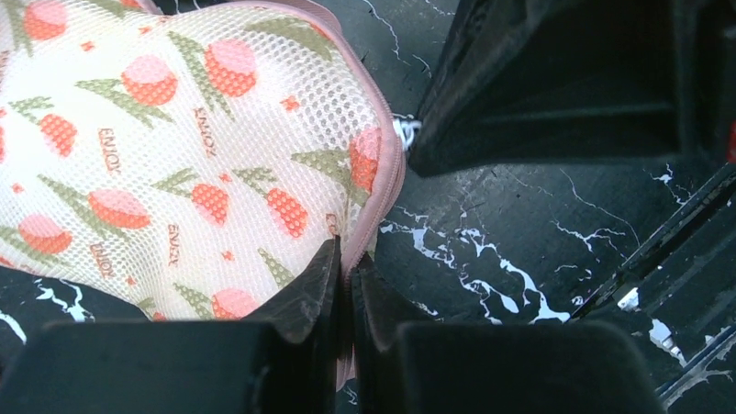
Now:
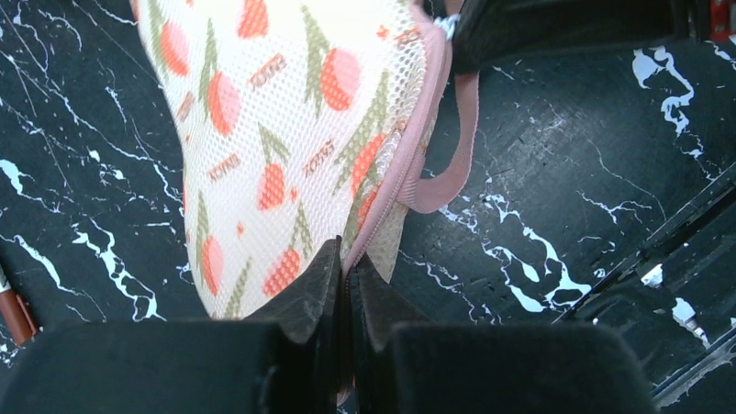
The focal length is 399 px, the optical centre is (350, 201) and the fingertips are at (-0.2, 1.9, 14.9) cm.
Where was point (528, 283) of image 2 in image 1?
[507, 314]
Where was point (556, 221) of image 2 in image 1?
[532, 252]
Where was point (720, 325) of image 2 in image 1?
[696, 343]
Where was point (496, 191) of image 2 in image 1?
[471, 225]
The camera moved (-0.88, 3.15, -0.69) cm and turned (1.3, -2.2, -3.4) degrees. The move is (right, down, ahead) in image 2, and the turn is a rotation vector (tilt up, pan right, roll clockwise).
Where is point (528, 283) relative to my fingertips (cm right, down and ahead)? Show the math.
In image 1: (507, 314)
Lens distortion: small
Corrected for the turn = (507, 314) rotated by (-1.3, 2.2, 3.4) degrees = (519, 336)
Disparity in y = 336 - 283 = 53 px
Pixels from centre = 336 - 201 = 135 px
Depth = (focal length · move down - pixels from centre · move ahead) / disparity = (399 · 3.15 - 135 · (-0.69)) / 53 = (1256.85 - (-93.15)) / 53 = 1350 / 53 = 25.5 cm
Right of the camera = (x - centre x) · depth / focal length = (528 - 350) · 25.5 / 399 = 11.4 cm
Down from the camera = (y - centre y) · depth / focal length = (283 - 201) · 25.5 / 399 = 5.2 cm
Offset = (right, down, depth) - fingertips = (11.4, 5.2, 25.5) - (-0.2, 1.9, 14.9) = (11.6, 3.3, 10.6) cm
Is that point where the fingertips would close? no
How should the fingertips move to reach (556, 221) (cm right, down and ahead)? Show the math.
In image 1: (532, 252)
Lens distortion: small
Corrected for the turn = (532, 252) rotated by (-1.3, 2.2, 3.4) degrees = (548, 274)
Disparity in y = 274 - 221 = 53 px
Pixels from centre = 274 - 201 = 73 px
Depth = (focal length · move down - pixels from centre · move ahead) / disparity = (399 · 3.15 - 73 · (-0.69)) / 53 = (1256.85 - (-50.37)) / 53 = 1307.22 / 53 = 24.7 cm
Right of the camera ≈ 12.9 cm
Down from the camera ≈ 1.3 cm
Offset = (right, down, depth) - fingertips = (12.9, 1.3, 24.7) - (-0.2, 1.9, 14.9) = (13.1, -0.6, 9.8) cm
Is that point where the fingertips would close? no
